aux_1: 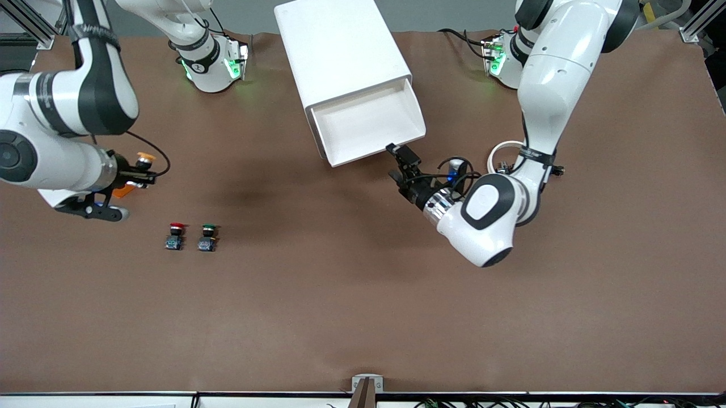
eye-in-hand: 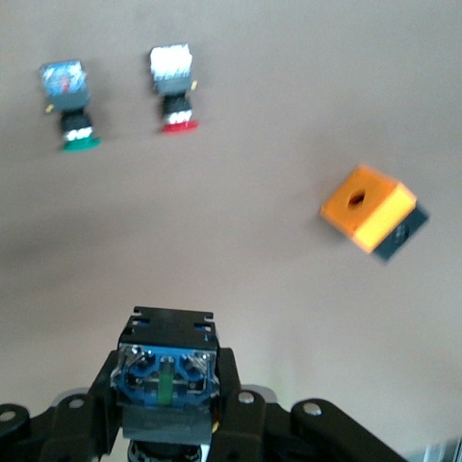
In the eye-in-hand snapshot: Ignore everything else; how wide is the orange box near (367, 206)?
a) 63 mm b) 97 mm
b)
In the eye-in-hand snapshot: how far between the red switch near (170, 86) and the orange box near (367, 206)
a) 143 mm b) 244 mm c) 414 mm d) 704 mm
b)
